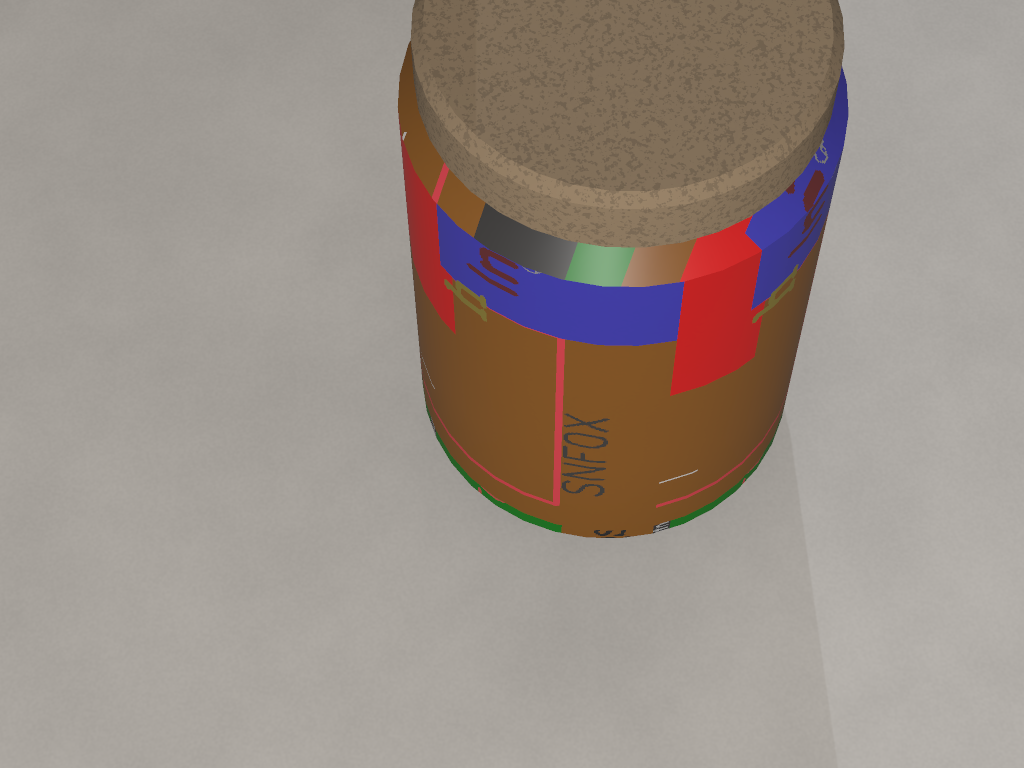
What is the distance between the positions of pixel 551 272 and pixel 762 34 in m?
0.051

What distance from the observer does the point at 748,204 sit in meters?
0.334

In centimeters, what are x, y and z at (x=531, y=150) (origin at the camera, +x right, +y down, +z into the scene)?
(0.3, -3.6, 32.8)

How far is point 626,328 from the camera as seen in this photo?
0.351 m

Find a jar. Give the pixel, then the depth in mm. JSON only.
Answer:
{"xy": [615, 242], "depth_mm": 334}

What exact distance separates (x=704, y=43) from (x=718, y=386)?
0.069m

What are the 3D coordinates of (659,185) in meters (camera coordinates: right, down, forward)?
(0.023, -0.031, 0.325)

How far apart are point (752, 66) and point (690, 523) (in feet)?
0.412

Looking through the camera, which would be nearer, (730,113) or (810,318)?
(730,113)

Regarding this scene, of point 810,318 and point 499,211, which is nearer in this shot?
point 499,211

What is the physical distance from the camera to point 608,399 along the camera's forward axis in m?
0.373

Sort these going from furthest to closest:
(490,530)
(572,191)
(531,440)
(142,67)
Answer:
(142,67)
(490,530)
(531,440)
(572,191)

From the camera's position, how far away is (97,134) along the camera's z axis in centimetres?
48.1

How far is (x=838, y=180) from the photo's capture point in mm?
473

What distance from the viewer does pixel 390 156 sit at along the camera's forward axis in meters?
0.477

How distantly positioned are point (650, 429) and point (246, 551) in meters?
0.095

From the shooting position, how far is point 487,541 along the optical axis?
0.431 m

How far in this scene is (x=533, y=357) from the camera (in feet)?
1.202
